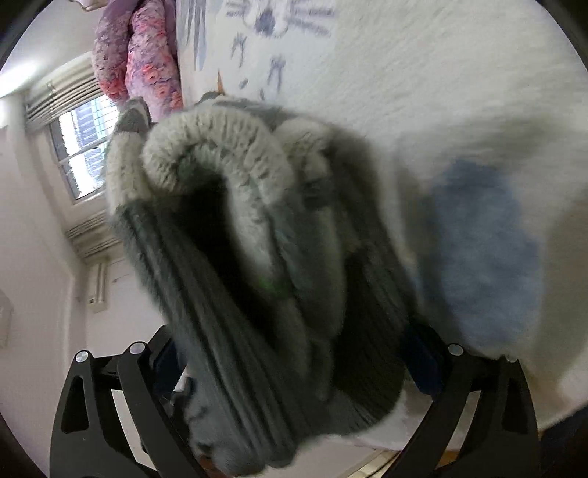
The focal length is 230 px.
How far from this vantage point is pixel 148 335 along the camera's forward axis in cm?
209.6

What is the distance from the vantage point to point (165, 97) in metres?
0.43

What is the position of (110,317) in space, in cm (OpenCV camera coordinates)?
(-247.8, 105.6, 215.3)

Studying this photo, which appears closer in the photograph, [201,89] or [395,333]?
[395,333]

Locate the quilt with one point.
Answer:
(143,55)

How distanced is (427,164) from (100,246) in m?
4.11

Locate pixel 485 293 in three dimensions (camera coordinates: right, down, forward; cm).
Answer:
(6.3, 1.8, 5.4)

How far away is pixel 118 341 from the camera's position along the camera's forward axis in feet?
6.34

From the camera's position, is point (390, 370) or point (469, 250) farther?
point (390, 370)

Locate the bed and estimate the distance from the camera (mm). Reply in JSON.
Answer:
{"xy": [441, 81], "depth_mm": 41}

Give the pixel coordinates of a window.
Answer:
[81, 154]

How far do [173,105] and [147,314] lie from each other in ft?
8.96

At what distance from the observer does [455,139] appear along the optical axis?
0.157 ft

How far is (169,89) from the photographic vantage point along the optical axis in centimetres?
42.8

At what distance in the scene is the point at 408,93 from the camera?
0.05m

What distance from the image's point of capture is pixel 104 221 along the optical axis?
8.299 ft

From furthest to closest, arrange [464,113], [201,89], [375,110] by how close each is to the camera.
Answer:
[201,89] > [375,110] > [464,113]

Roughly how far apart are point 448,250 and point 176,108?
2.092ft

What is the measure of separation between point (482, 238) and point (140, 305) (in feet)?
10.67

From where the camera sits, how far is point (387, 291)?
0.09 metres
